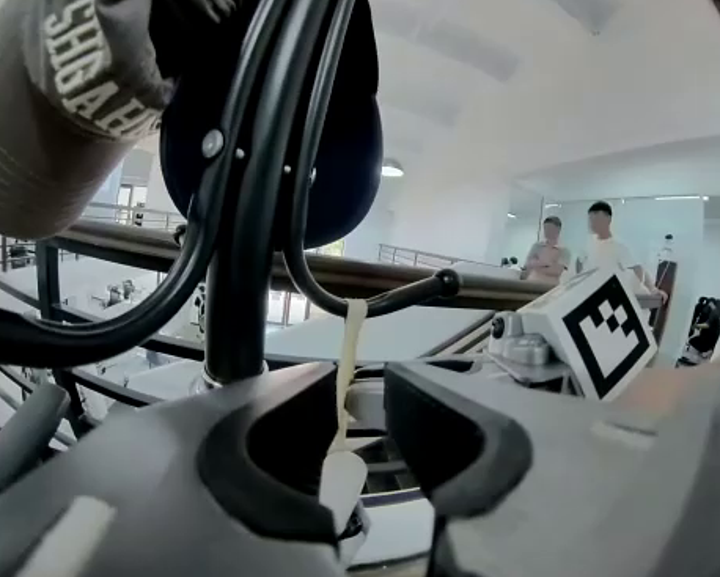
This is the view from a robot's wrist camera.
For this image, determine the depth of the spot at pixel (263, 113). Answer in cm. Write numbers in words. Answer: Eight centimetres
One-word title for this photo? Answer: Caps
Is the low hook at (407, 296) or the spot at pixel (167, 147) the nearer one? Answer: The spot at pixel (167, 147)
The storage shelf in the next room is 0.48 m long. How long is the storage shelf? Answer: 0.48 m
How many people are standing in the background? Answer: There are two people.
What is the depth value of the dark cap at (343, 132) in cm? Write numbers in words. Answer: Fourteen centimetres
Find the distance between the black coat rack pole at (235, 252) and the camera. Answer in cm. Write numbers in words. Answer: Nine centimetres
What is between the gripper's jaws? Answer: A pale hanging strap
